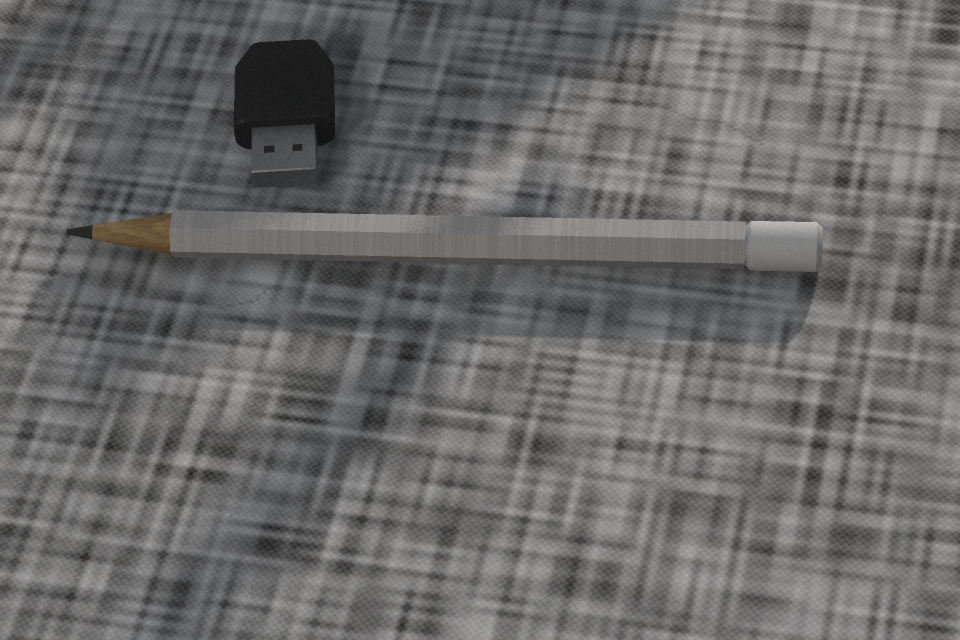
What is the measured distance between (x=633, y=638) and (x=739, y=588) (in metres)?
0.020

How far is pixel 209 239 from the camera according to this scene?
607 mm

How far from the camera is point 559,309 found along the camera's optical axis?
600mm

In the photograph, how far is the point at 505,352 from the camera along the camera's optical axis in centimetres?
59.4

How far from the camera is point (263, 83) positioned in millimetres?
632

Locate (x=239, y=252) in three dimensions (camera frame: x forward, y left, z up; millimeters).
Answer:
(607, 44, 12)

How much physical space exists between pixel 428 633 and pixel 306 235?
3.48 inches

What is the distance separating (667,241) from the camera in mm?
599

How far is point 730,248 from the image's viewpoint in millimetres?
599

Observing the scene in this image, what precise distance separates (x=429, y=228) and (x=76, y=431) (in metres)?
0.074

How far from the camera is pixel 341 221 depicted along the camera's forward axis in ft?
1.988

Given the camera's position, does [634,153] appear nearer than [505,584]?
No

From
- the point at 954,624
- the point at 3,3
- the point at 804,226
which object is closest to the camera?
the point at 954,624

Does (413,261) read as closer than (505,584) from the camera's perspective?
No

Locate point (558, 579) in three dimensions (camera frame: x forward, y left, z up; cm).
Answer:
(55.8, -1.3, -4.3)

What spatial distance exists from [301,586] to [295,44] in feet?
0.415

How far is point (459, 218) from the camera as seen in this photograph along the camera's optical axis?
605 millimetres
